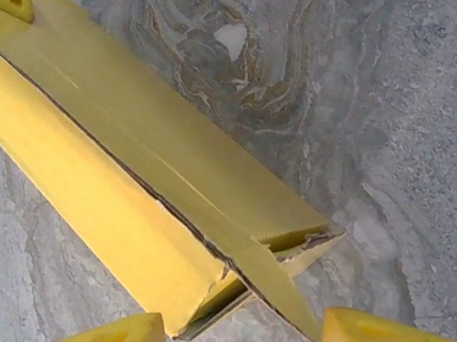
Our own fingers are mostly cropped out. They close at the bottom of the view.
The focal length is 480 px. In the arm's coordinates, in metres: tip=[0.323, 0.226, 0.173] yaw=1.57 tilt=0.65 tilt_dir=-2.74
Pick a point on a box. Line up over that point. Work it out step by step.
Box: pixel (190, 221)
Spot straight below the gripper: (330, 265)
Offset right in the image ≈ -0.017 m
Offset up in the image ≈ 0.022 m
Image right, in the arm's axes = (cos(yaw), sin(yaw)) = (cos(1.57), sin(1.57)) = (0.001, 1.000)
Image up, in the arm's axes = (-sin(yaw), cos(yaw)) = (-1.000, 0.001)
Move = offset right · image right + offset up · image up = -0.017 · (0.001, 1.000) + 0.022 · (-1.000, 0.001) = (-0.022, -0.017) m
Goal = tip + move = (0.323, 0.226) + (-0.022, -0.017) = (0.301, 0.209) m
Distance to move = √((-0.022)² + (-0.017)²) = 0.028 m
Already lined up (within 0.02 m)? 0.028 ≥ 0.02, so no
